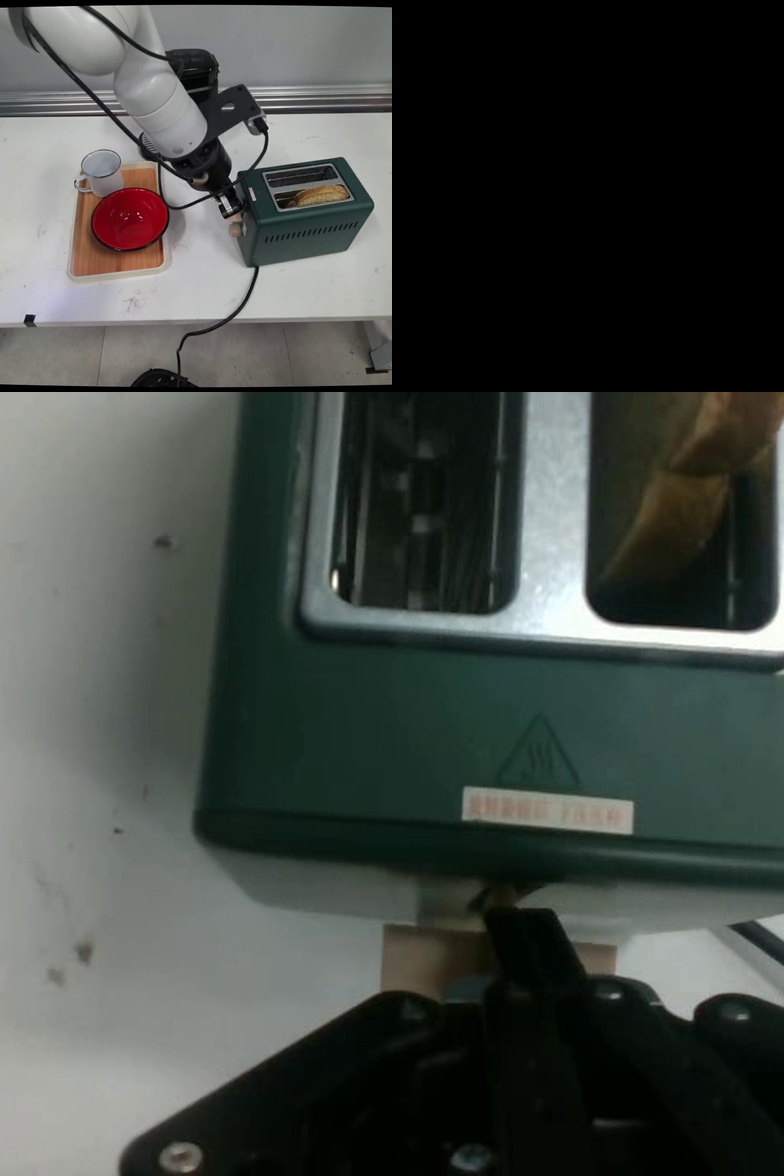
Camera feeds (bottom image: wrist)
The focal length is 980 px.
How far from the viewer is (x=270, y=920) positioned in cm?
32.7

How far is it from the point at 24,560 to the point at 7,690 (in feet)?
0.159

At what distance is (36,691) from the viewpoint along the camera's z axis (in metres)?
0.339

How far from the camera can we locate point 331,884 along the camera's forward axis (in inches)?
8.65

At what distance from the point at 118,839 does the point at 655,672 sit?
0.207 metres

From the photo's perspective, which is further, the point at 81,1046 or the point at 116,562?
the point at 116,562

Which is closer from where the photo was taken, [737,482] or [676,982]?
[737,482]

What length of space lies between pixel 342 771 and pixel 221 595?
43 millimetres

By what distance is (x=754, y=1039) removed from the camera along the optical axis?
0.445 feet

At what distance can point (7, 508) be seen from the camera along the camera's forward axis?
0.352 m

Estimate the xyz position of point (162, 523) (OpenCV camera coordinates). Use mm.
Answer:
(-82, -94, 353)

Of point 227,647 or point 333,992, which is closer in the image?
point 227,647

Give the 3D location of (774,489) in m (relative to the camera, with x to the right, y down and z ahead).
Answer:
(0.072, -0.056, 0.190)

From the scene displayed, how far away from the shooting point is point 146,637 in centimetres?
34.5

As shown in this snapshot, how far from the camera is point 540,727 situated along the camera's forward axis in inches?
7.09

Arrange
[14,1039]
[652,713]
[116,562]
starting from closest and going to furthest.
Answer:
[652,713] → [14,1039] → [116,562]

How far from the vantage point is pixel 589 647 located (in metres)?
0.183

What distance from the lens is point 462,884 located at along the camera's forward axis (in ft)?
0.644

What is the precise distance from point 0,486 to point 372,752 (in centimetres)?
24.5

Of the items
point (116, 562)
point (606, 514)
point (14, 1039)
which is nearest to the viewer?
point (606, 514)

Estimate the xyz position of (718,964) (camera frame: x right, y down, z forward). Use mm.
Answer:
(107, 60, 332)

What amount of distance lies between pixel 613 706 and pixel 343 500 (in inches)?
2.57
